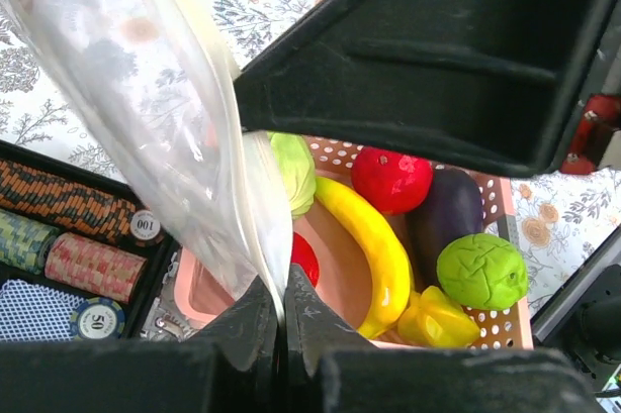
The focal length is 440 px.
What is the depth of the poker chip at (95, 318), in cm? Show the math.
Real span ~ 3.9 cm
Endpoints: (71, 318), (124, 318)
Span in the image = 124 - 71 = 53 px
Depth = focal length * real span / span in the image = 440 * 3.9 / 53 = 32.4 cm
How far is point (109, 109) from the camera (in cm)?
12.2
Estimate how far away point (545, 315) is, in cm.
47.8
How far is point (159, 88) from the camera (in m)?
0.119
